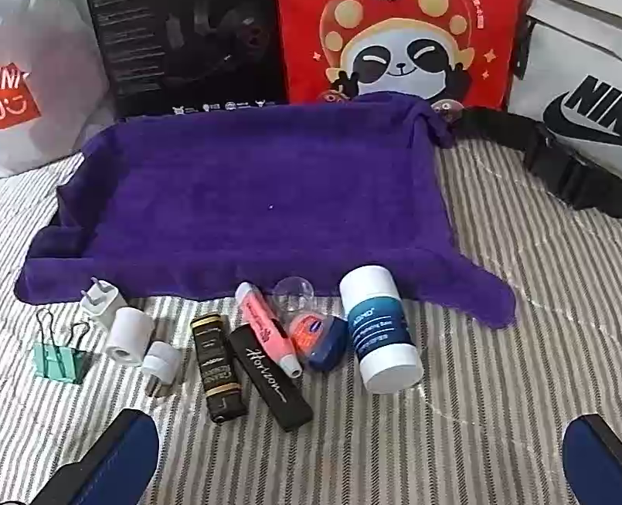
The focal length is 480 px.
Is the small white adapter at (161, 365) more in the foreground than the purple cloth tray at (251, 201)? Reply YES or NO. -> YES.
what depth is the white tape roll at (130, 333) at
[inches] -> About 11.8 inches.
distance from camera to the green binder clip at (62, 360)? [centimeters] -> Somewhere near 30.2 centimeters.
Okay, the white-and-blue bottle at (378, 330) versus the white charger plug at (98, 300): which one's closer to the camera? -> Going with the white-and-blue bottle.
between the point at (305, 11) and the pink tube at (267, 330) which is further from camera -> It's the point at (305, 11).
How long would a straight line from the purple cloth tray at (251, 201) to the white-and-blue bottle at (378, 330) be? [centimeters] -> Straight line: 19.0 centimeters.
